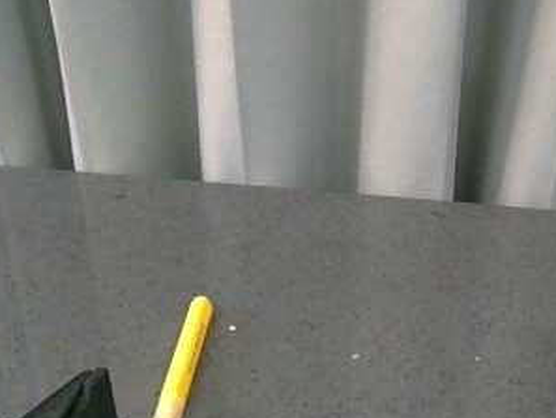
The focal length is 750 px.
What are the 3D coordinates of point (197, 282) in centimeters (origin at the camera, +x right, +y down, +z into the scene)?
(-5.9, 5.5, 56.1)

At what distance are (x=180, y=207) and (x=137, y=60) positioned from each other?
133 mm

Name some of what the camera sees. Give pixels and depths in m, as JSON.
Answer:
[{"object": "yellow marker", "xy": [176, 373], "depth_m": 0.454}]

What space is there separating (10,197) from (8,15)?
0.155 m

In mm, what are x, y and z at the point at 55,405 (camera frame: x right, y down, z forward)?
(-26, 23, 89)

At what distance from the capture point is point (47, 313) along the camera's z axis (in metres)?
0.528

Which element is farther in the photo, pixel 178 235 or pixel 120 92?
pixel 120 92

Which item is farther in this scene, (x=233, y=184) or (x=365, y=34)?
(x=233, y=184)

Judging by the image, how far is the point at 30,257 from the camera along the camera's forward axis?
59.2cm

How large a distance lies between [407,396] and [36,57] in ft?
1.505

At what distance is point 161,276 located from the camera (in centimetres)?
56.6

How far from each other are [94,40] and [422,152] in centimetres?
29.3

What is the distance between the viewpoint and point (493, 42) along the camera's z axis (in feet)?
2.052

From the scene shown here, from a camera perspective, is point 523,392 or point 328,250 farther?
point 328,250

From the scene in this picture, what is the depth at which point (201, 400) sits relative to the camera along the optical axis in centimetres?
45.1

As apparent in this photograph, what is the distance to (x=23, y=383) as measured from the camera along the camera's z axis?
1.533 feet

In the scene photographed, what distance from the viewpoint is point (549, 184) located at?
64.5 centimetres

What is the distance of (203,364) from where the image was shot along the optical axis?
0.480 metres
